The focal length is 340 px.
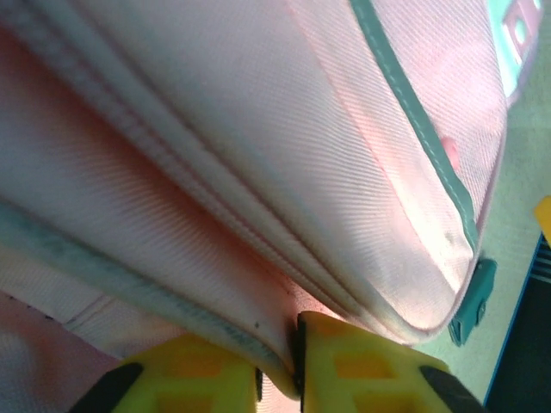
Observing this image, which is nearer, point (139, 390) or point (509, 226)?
point (139, 390)

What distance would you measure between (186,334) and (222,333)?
0.036 ft

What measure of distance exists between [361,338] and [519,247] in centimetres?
65.7

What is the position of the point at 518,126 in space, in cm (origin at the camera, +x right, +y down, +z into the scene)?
(33.7, -11.1, 45.9)

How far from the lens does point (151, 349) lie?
0.07m

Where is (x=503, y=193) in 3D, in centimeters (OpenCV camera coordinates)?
(32.4, -1.8, 47.2)

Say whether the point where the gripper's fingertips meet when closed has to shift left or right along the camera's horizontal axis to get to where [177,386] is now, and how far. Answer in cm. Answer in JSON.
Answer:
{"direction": "left", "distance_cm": 1.8}

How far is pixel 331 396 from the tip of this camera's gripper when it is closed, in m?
0.04

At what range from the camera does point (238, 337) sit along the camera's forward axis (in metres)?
0.07

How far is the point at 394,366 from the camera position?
0.06m

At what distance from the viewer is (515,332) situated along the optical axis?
2.244 ft

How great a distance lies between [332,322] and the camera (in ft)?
0.27

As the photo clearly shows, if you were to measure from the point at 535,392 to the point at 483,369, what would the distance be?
0.488 ft

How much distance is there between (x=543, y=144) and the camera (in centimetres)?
54.9

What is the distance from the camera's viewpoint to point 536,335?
0.66m

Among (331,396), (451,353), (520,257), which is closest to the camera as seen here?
(331,396)

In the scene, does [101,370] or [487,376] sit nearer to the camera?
[101,370]

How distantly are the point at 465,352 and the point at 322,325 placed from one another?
1.792 ft

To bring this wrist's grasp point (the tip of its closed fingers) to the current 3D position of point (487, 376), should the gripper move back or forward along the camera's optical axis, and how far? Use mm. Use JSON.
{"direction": "forward", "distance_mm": 529}

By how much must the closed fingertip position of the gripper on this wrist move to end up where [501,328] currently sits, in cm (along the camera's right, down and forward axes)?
(41.9, 19.3, 52.3)

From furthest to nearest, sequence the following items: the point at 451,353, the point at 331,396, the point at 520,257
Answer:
1. the point at 520,257
2. the point at 451,353
3. the point at 331,396

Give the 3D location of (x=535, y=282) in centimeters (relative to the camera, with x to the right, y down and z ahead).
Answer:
(54.0, 15.9, 68.7)

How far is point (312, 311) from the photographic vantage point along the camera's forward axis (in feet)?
0.29

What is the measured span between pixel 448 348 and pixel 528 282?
1.253ft

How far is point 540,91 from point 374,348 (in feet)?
1.94

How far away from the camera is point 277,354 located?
2.84 inches

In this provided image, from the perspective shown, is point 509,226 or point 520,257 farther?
point 520,257
